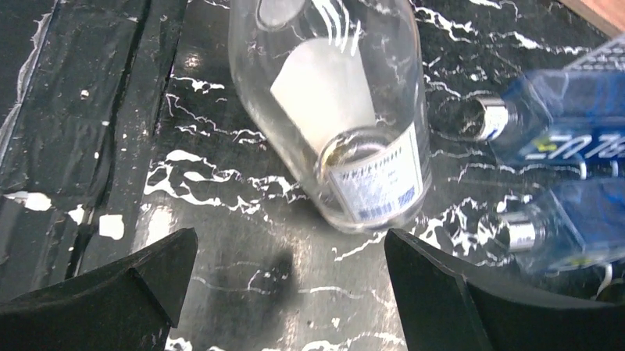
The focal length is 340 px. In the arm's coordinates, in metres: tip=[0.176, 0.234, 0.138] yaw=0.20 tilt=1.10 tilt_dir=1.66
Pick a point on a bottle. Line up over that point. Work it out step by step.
Bottle: at (552, 122)
Where the gripper would land: (258, 247)
Error right in the image ≈ 0.205 m
Error up in the image ≈ 0.086 m
Image right, in the arm's axes = (cos(yaw), sin(yaw)) = (cos(0.20), sin(0.20)) = (0.980, 0.199)
Image up, in the arm's axes = (-sin(yaw), cos(yaw)) = (-0.199, 0.980)
Move = error right × image right + error up × image up = 0.205 × (0.980, 0.199) + 0.086 × (-0.199, 0.980) = (0.184, 0.125) m
Goal = tip + move = (0.176, 0.234) + (0.184, 0.125) = (0.360, 0.359) m
Distance to move = √(0.184² + 0.125²) = 0.222 m
Lined up before the move (within 0.02 m)? 0.222 ≥ 0.02, so no
